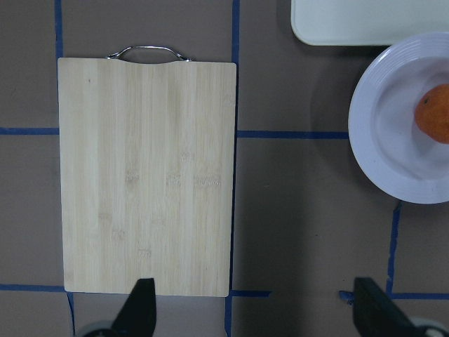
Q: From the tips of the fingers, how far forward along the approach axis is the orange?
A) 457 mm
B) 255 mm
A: B)
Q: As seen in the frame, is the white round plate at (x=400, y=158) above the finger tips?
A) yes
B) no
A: A)
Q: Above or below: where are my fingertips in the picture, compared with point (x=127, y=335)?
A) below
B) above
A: B)
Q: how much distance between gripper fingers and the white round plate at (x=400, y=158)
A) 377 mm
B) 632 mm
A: A)
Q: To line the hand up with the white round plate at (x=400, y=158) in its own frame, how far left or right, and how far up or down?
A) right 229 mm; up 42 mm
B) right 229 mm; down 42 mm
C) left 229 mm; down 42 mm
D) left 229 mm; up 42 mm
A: A)
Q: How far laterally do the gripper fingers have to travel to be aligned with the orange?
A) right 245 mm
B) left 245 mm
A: A)
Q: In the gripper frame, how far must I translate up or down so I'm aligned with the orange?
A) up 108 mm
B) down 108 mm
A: A)
